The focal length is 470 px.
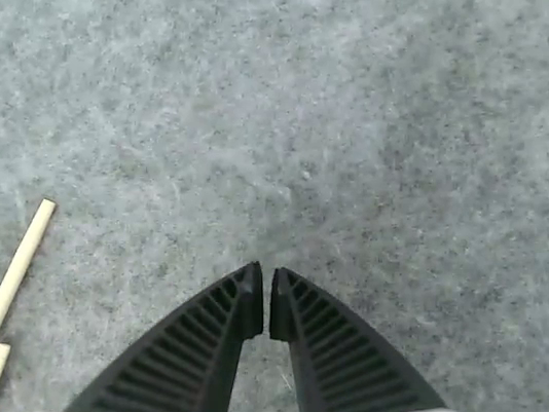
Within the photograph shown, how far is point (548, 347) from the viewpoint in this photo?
0.442 feet

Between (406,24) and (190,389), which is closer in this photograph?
(190,389)

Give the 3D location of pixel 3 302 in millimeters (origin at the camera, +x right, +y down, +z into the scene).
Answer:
(-99, 35, 174)

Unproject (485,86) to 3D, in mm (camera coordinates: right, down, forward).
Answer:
(70, -39, 153)

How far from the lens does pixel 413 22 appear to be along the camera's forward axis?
0.535ft

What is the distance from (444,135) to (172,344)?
10.8cm

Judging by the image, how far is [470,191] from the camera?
148mm

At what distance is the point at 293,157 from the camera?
6.41 inches

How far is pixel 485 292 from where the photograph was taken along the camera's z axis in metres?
0.141

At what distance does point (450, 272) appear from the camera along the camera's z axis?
0.144 m

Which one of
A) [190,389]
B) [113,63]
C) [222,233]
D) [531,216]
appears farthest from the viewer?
[113,63]

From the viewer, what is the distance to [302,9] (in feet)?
0.569

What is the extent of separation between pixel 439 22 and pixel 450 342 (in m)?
0.107

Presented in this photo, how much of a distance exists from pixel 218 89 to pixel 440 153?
83mm

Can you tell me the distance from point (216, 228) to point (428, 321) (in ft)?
0.248

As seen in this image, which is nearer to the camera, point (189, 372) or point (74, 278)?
point (189, 372)

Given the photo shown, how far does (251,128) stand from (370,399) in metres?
0.107

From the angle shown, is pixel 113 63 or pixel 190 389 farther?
pixel 113 63

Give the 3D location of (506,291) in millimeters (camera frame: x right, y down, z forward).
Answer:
(70, 26, 140)

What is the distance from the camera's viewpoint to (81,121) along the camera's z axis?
0.606ft

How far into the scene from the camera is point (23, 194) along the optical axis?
184mm

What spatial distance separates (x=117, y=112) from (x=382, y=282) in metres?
0.118

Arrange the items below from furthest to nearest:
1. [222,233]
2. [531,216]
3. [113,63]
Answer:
[113,63], [222,233], [531,216]
